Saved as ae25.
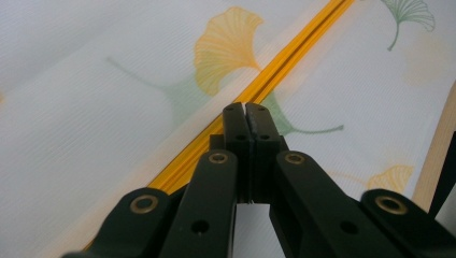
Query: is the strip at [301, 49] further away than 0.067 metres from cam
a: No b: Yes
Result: b: Yes
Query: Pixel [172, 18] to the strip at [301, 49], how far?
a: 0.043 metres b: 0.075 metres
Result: b: 0.075 metres
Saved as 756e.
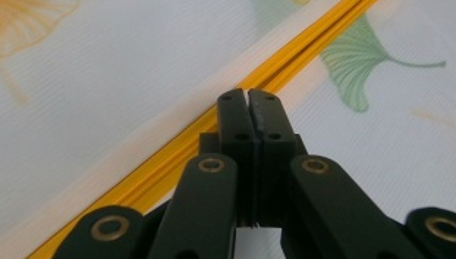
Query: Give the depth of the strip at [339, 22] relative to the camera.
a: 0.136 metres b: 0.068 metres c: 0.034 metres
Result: a: 0.136 metres
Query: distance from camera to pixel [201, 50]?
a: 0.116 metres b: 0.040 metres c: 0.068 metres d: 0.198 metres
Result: a: 0.116 metres
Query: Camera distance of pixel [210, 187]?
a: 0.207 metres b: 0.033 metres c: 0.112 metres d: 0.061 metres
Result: d: 0.061 metres
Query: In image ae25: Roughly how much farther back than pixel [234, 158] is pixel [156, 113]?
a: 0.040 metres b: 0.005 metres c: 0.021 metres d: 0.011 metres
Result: a: 0.040 metres
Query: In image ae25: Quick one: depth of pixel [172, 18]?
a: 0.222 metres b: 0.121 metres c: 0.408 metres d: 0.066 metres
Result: b: 0.121 metres
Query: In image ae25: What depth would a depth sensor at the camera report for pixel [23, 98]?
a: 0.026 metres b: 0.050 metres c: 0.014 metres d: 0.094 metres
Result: d: 0.094 metres
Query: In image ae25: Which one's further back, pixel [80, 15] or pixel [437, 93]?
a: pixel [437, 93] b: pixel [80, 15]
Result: a: pixel [437, 93]
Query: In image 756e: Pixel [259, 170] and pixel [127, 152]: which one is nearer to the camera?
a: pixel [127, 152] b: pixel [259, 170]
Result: b: pixel [259, 170]
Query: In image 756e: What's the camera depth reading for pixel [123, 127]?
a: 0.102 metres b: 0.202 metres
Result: a: 0.102 metres
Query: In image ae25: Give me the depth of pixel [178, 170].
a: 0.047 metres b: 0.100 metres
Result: b: 0.100 metres
